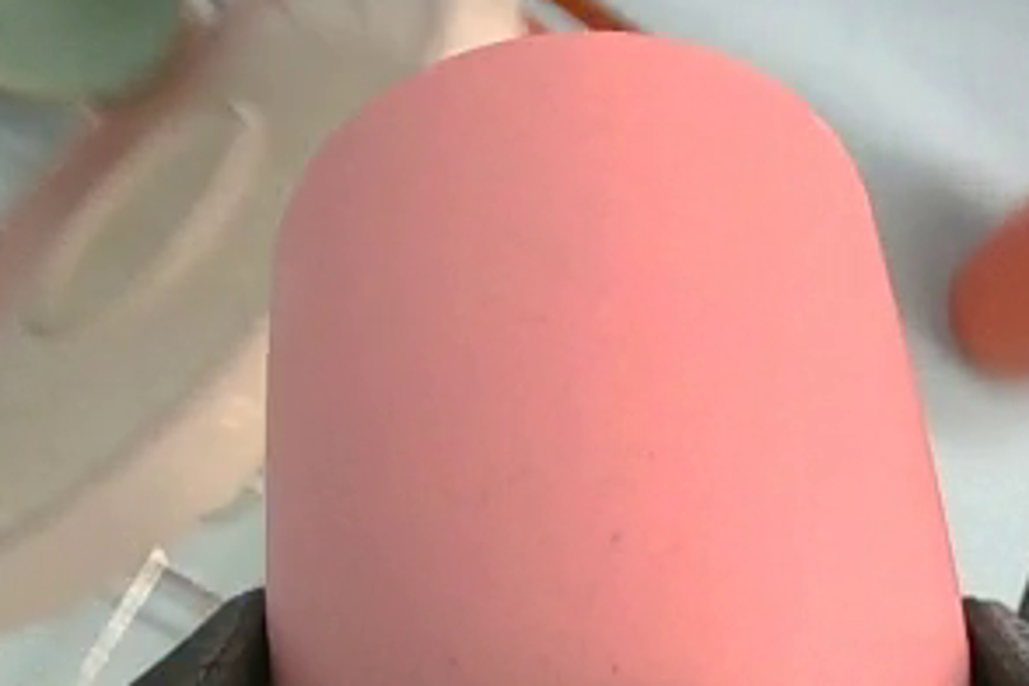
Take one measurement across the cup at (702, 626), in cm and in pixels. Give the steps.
Actual size ≈ 6.4 cm
Edges: (275, 666), (961, 602)
Size in the image = √((961 − 275)² + (666 − 602)²) = 689 px
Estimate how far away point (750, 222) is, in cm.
13.5
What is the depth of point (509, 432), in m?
0.119
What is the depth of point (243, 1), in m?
0.379
